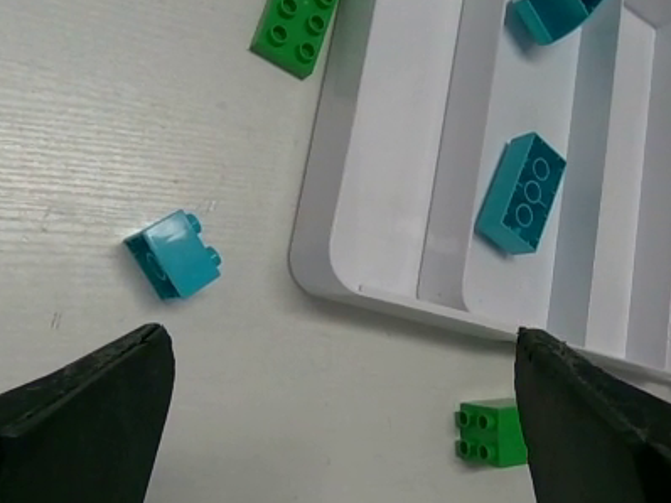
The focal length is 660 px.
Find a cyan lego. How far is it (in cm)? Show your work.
Pixel: (172, 257)
Endpoints: (156, 223), (197, 291)
Apparent span = sqrt((197 - 156)^2 + (291 - 223)^2) = 79 px
Physical span: about 3.1 cm
Distance from the camera = focal length * physical span / apparent span = 660 * 3.1 / 79 = 25.9 cm
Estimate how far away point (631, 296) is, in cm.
45.8
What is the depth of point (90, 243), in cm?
27.6
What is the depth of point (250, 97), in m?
0.319
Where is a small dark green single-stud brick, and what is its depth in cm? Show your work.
Pixel: (491, 438)
Endpoints: (487, 402), (492, 466)
Apparent span = sqrt((492 - 487)^2 + (466 - 402)^2) = 64 px
Physical span: about 3.3 cm
Distance from the camera = focal length * physical span / apparent span = 660 * 3.3 / 64 = 34.0 cm
